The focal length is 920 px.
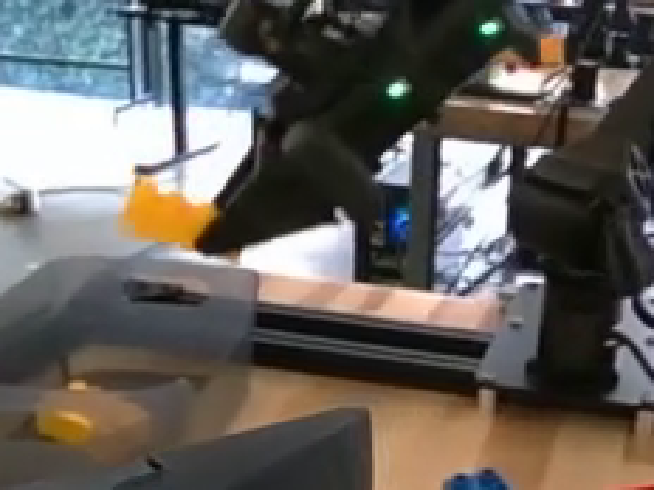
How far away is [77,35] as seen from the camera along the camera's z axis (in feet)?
16.700

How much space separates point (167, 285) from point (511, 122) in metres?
1.282

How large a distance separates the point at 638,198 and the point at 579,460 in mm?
173

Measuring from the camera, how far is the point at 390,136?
0.490 meters

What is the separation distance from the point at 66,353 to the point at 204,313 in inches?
3.84

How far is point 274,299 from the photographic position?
79.6 cm

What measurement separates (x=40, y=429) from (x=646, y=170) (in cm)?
39.3

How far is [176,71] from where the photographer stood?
4608 millimetres

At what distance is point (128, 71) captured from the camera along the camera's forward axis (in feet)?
16.526

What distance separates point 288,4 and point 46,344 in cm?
29.7

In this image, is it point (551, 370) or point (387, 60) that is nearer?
point (387, 60)

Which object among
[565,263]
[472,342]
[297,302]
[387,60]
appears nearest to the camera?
[387,60]

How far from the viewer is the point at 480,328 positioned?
0.717 metres

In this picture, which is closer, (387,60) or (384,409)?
(387,60)

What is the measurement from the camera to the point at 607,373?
60.2 centimetres

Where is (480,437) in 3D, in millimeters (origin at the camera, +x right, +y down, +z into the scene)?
(99, 124, 575)

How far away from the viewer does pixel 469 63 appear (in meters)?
0.485

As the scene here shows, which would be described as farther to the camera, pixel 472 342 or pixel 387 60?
pixel 472 342

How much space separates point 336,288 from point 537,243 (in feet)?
0.864

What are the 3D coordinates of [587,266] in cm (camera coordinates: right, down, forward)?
(17.1, 1.4, 57.9)

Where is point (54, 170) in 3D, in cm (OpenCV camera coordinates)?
(-112.7, -31.2, 419.6)

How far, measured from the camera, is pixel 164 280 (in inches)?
26.39

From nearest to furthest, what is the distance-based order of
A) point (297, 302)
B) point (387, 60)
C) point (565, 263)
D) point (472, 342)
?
point (387, 60) → point (565, 263) → point (472, 342) → point (297, 302)
